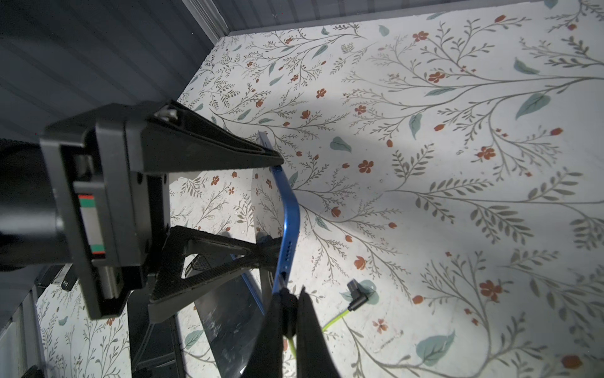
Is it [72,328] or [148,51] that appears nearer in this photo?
[72,328]

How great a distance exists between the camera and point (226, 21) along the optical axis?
1.926 ft

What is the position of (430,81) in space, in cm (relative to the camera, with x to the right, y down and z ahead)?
(16.5, -11.5, 25.2)

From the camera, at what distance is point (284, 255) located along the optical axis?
4.27 inches

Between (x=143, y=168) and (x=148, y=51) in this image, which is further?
(x=148, y=51)

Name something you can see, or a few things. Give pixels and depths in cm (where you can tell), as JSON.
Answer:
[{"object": "small black plug", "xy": [290, 306], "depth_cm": 8.3}, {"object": "yellow-green cable", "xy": [291, 347]}, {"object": "loose angled plug", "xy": [356, 295], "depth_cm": 19.1}]

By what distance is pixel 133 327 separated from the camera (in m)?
0.281

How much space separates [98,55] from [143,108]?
0.543m

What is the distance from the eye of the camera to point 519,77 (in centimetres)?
21.2

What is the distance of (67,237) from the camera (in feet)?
0.288

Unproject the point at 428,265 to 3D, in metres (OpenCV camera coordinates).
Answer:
(0.117, 0.064, 0.182)

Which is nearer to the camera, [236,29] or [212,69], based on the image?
[212,69]

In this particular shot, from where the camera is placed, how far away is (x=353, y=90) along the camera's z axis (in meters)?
0.297

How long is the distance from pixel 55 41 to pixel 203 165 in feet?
1.854

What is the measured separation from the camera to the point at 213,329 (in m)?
0.233

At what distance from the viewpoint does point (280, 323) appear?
7.2 centimetres

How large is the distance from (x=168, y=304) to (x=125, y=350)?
0.838ft

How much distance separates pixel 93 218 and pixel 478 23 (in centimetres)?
40.1
